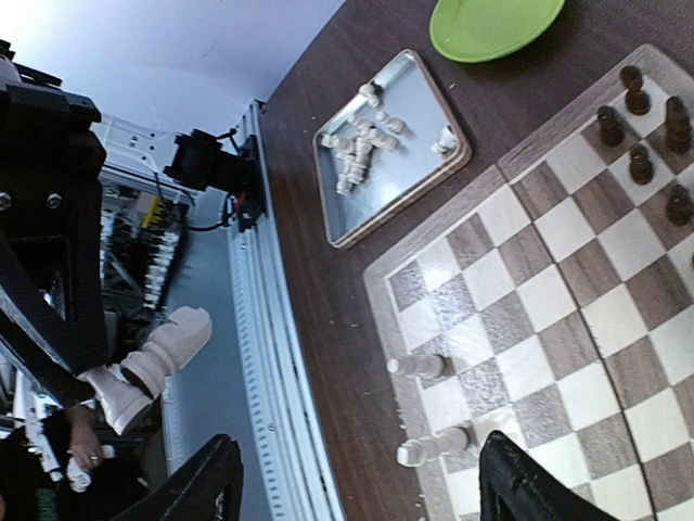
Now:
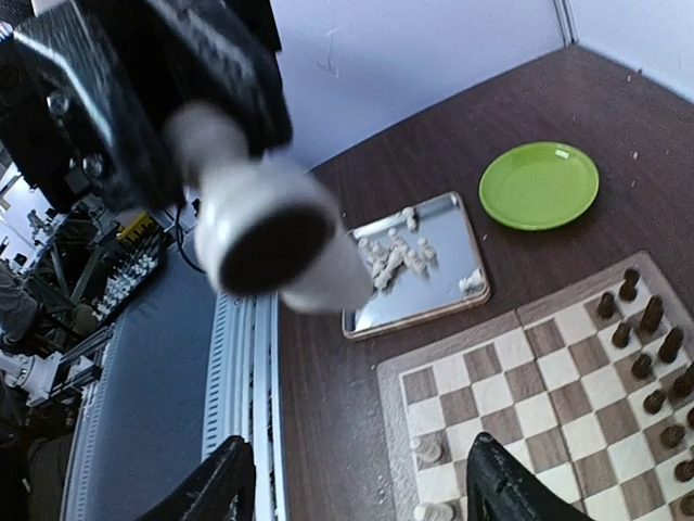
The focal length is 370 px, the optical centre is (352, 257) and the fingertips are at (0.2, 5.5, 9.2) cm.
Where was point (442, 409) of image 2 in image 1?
[435, 310]
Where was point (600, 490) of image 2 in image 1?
[645, 397]
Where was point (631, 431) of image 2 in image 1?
[681, 304]
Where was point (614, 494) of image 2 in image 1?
[666, 401]
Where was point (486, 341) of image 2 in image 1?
[469, 212]
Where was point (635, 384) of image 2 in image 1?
[676, 233]
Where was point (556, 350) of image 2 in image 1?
[557, 203]
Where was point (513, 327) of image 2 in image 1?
[497, 186]
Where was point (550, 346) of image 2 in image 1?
[548, 200]
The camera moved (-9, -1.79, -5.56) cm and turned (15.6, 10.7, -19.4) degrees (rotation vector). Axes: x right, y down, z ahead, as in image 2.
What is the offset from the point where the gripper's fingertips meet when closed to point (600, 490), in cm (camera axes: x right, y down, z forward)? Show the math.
Match in image 1: (645, 397)
Lens distortion: too large to triangulate
Estimated depth ≈ 18.3 cm
Right of the camera ≈ 17.5 cm
Down from the camera ≈ 16.4 cm
From the fingertips = (right, down, depth) − fingertips = (17.5, 16.4, 18.3) − (0.2, 5.5, 9.2) = (17.3, 10.9, 9.1) cm
Between the fingers? no
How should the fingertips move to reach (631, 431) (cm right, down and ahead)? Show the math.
Match in image 1: (681, 304)
Lens distortion: too large to triangulate
Estimated depth ≈ 19.5 cm
Right of the camera ≈ 20.4 cm
Down from the camera ≈ 12.7 cm
From the fingertips = (right, down, depth) − fingertips = (20.4, 12.7, 19.5) − (0.2, 5.5, 9.2) = (20.2, 7.2, 10.3) cm
Between the fingers? no
